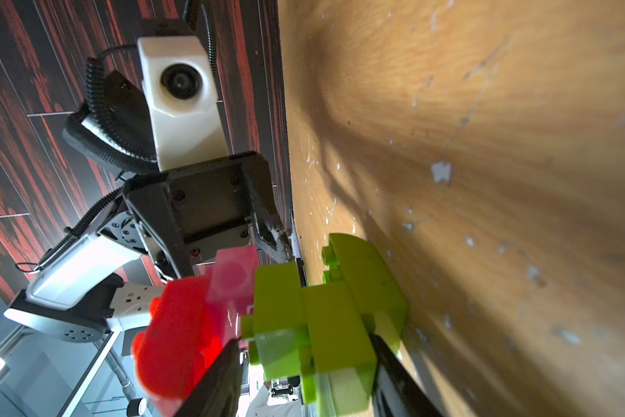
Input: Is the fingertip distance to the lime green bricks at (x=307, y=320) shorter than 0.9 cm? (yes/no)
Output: no
